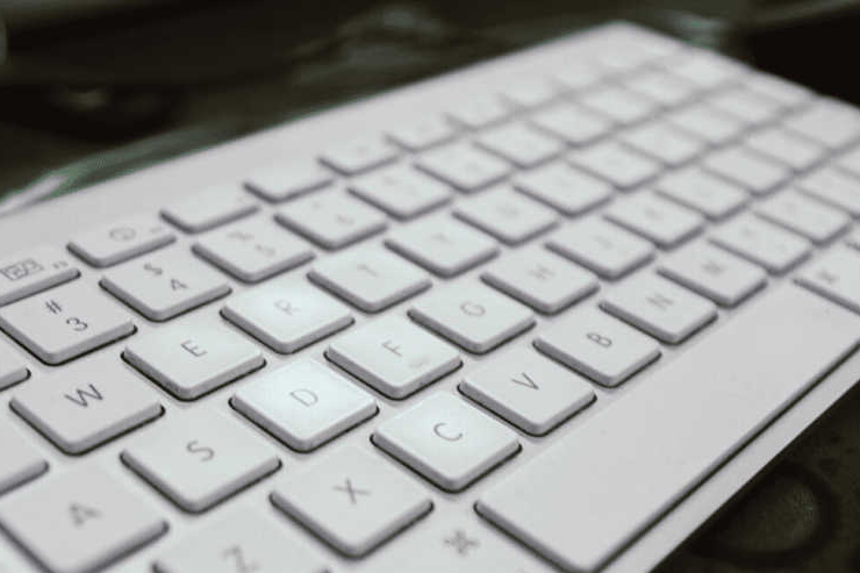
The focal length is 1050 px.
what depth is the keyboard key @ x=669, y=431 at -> 185 millimeters or so.
